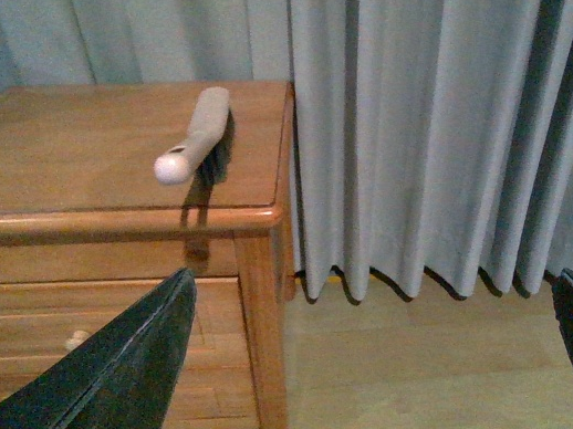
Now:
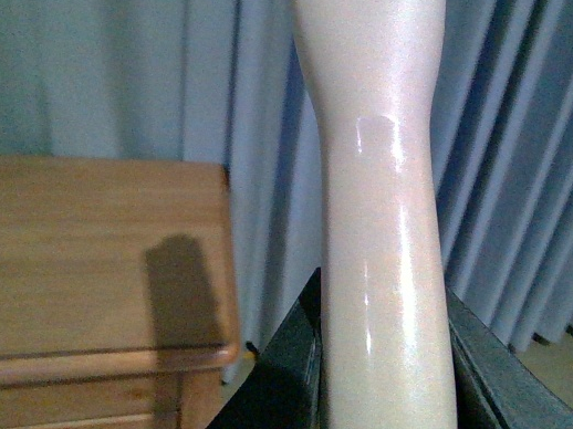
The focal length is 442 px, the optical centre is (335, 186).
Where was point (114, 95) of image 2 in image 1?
[183, 17]
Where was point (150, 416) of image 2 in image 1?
[214, 279]
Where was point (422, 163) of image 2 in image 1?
moved
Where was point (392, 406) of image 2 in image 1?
out of view
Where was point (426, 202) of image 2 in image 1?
moved
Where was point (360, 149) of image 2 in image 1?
moved
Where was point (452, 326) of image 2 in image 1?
on the gripper
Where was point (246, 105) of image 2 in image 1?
[302, 11]
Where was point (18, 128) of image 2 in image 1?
[108, 56]
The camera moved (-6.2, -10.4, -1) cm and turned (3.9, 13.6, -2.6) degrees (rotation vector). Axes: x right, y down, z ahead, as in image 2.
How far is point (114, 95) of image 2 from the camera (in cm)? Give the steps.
In image 1: (183, 17)
Lens distortion: small
With the camera's turn undone = (183, 17) rotated by (-3.9, -13.6, 2.6) degrees = (67, 23)
Shift in y = 23 − 95 = -72 px
Pixels from centre = 23 − 186 = -163 px
Depth = (focal length × move down − pixels from centre × move ahead) / shift = (442 × (-10.4) − (-163) × (-1)) / (-72) = (-4596.8 − 163) / (-72) = -4759.8 / (-72) = 66.1 cm
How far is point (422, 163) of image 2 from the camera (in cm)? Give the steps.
In image 1: it moved, so can't triangulate
Estimated depth ≈ 8.6 cm
